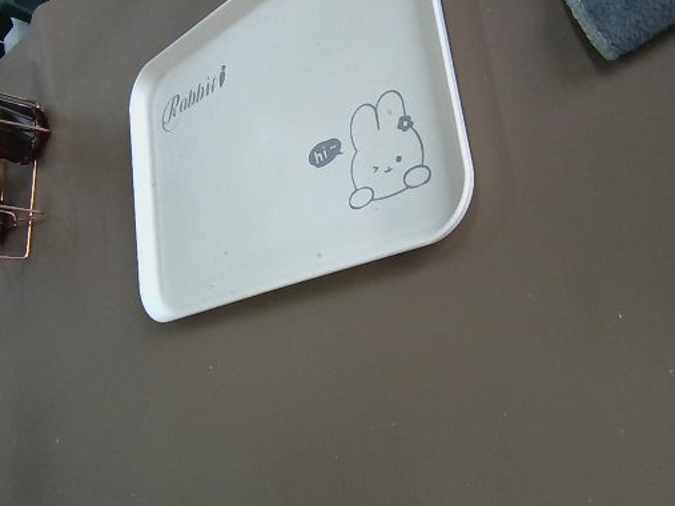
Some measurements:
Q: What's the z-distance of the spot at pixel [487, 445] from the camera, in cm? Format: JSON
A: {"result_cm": 30.7}
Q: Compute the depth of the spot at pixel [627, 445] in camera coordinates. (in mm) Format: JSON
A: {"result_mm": 263}
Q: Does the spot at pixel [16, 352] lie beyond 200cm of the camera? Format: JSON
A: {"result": false}
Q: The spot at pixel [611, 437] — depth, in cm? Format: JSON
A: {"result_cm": 26.8}
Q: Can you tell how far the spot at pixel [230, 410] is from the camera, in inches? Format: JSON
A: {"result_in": 17.3}
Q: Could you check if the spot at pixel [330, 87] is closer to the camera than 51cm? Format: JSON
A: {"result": true}
